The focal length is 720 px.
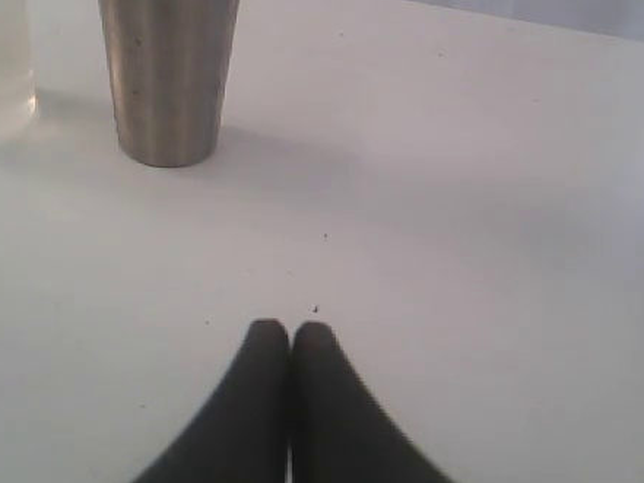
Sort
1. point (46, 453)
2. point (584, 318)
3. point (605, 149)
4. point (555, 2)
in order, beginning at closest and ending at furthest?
point (46, 453) → point (584, 318) → point (605, 149) → point (555, 2)

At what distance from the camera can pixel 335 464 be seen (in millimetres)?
77

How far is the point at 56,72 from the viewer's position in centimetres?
51.2

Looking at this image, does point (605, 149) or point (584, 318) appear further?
point (605, 149)

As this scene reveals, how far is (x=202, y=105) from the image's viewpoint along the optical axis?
41.7 cm

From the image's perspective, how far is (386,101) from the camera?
542 mm

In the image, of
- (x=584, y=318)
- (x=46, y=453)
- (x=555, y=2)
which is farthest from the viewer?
(x=555, y=2)

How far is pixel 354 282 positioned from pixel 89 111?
227mm

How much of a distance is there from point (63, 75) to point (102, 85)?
3.2 centimetres

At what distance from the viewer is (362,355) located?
33.7 cm

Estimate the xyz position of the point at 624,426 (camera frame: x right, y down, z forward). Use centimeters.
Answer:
(13.0, 8.0, 32.7)

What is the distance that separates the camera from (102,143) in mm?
448

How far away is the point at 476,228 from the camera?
0.428 m

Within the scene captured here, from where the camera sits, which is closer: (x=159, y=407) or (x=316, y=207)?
(x=159, y=407)

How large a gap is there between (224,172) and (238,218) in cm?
4.6

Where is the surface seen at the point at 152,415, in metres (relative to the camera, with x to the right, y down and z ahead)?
(-0.069, 0.071, 0.295)

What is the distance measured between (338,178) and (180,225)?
0.109 metres

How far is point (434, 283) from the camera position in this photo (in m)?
0.384

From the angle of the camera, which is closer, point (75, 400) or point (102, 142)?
point (75, 400)

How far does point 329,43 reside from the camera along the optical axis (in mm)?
614

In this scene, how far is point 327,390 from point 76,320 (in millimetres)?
262

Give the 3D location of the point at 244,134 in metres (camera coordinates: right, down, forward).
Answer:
(-0.052, -0.071, 0.477)

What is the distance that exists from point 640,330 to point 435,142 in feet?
0.612
